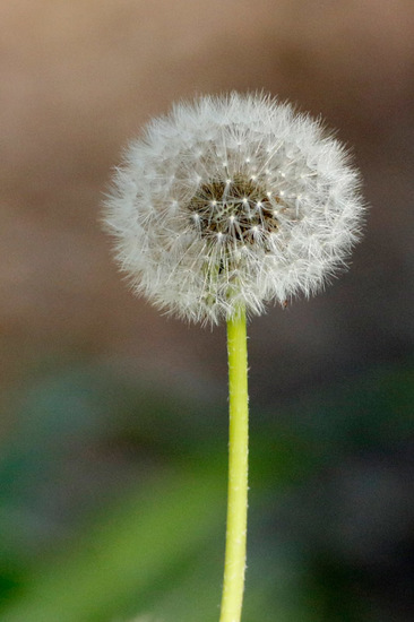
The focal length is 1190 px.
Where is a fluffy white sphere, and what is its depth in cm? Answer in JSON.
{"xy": [232, 206], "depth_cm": 20.0}
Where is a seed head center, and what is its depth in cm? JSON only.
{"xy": [233, 210], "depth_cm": 20.0}
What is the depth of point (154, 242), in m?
0.211
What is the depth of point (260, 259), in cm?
20.1
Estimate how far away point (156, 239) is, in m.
0.211
